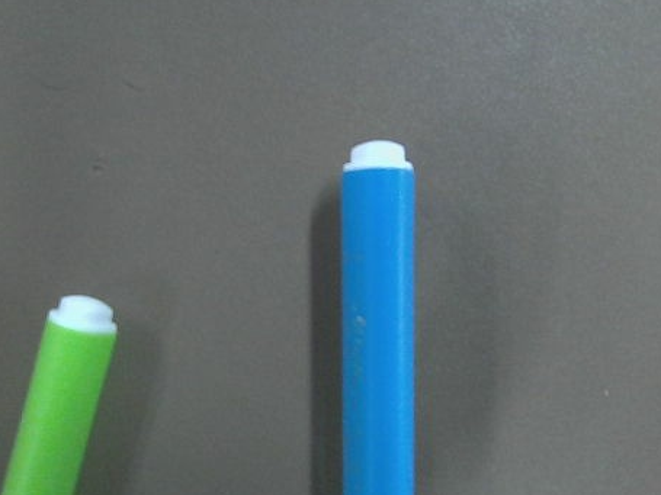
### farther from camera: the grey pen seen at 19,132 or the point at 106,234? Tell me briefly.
There isn't a grey pen in this view.

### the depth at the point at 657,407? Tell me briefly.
In this image, the depth of the point at 657,407 is roughly 185 millimeters.

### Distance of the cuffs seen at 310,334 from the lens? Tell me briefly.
I can't find the cuffs in this picture.

